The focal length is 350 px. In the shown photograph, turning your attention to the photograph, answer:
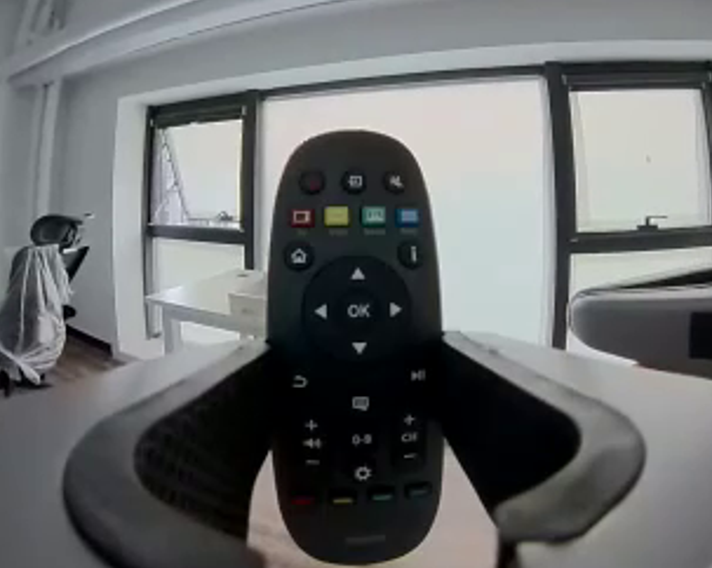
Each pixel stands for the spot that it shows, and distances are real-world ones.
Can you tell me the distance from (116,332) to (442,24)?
8.743ft

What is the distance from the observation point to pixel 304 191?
0.331 ft

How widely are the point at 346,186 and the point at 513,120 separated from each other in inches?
72.26

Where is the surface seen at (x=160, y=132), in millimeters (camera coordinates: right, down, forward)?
(-1389, -989, 2128)

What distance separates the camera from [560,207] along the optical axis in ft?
5.011

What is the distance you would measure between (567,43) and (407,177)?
163.5 centimetres

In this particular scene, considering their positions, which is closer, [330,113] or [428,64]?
[428,64]

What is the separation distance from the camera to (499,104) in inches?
61.48

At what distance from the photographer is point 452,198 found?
174.6cm

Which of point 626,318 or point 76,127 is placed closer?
point 626,318

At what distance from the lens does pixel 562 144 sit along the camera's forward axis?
144.9 cm

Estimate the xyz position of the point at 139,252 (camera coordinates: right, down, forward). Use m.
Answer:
(-1.491, -0.148, 2.259)

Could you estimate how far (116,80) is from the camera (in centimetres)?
180.0

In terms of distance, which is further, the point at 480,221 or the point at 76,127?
the point at 76,127

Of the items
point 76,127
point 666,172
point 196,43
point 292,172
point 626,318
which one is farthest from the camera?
point 76,127

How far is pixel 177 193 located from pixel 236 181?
1.829ft

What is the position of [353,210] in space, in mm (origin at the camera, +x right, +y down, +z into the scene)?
(-1, -21, 102)

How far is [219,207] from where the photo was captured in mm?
2217

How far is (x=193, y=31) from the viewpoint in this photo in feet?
4.359

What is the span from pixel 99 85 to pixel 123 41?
73.3 cm

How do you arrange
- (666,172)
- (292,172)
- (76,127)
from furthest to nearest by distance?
(76,127) → (666,172) → (292,172)

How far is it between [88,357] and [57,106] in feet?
5.914

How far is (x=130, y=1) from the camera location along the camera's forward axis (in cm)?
108.9
